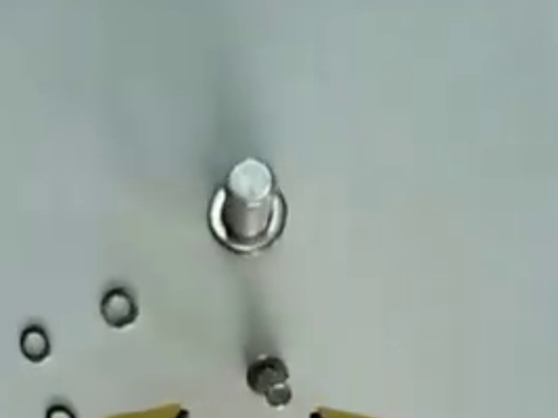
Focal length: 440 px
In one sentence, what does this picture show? A view from above of two metal bolt-like parts and several small metal rings on a plain pale surface, with yellowish gripper tips at the bottom edge.
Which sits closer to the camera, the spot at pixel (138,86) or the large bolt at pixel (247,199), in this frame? large bolt at pixel (247,199)
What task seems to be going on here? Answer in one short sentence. A gripper seems to be handling or assembling small metal hardware.
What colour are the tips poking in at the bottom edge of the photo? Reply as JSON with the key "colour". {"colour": "yellow"}
